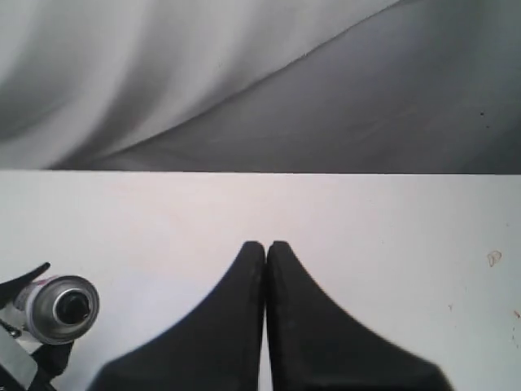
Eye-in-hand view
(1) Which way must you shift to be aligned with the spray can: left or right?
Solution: Left.
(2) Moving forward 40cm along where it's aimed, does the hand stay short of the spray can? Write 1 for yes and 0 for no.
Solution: 0
